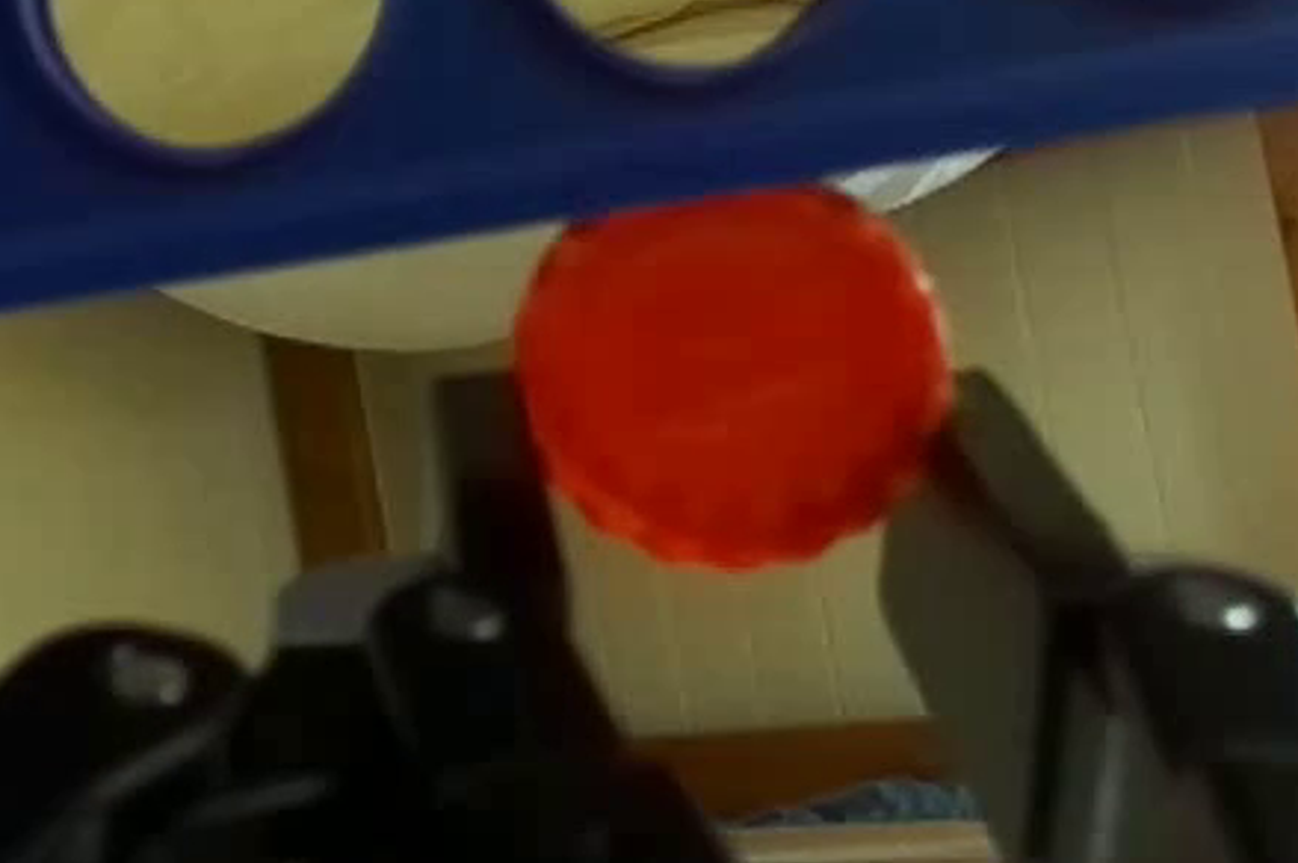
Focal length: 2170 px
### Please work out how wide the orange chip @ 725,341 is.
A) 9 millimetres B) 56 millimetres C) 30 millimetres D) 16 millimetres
C) 30 millimetres

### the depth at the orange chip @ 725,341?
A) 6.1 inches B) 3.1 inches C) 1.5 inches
A) 6.1 inches

